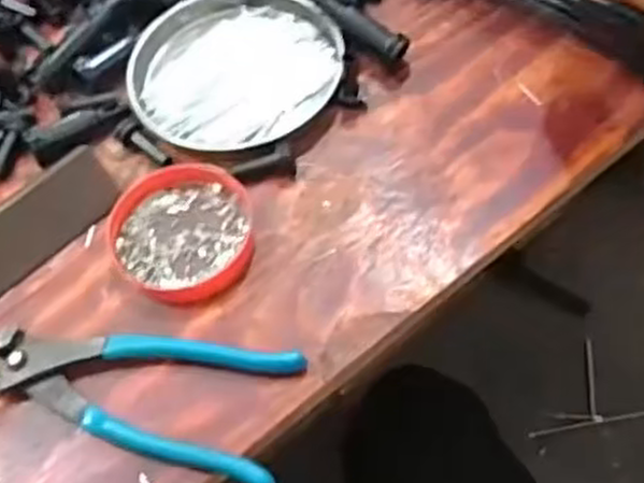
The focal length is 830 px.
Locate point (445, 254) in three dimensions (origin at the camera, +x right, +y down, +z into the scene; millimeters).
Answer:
(69, 7, 462)

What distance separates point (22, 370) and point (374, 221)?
0.206 metres

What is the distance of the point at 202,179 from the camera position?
19.38 inches

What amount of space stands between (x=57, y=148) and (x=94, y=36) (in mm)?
86

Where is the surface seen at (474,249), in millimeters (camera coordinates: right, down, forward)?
(86, 4, 463)

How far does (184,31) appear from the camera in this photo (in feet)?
1.829

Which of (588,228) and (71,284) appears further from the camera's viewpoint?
(588,228)

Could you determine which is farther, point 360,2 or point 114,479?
point 360,2

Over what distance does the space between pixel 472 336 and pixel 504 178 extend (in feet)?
3.091

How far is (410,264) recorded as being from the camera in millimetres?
458

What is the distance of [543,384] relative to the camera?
4.244ft

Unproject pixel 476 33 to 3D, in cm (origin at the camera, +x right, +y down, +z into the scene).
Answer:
(10.3, -13.8, 54.7)

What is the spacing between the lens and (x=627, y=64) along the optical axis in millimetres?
524

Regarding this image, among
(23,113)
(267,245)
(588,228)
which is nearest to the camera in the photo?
(267,245)

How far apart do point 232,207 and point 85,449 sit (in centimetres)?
15.4

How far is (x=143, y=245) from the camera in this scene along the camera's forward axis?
472mm

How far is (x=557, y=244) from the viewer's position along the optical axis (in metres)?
1.292

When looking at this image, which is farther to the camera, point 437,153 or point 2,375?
point 437,153

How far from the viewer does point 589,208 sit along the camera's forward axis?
4.029ft

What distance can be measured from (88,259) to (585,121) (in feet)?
1.009

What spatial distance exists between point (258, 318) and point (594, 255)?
2.959 ft

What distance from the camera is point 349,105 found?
0.511 m

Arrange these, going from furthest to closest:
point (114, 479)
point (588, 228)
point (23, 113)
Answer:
point (588, 228) → point (23, 113) → point (114, 479)
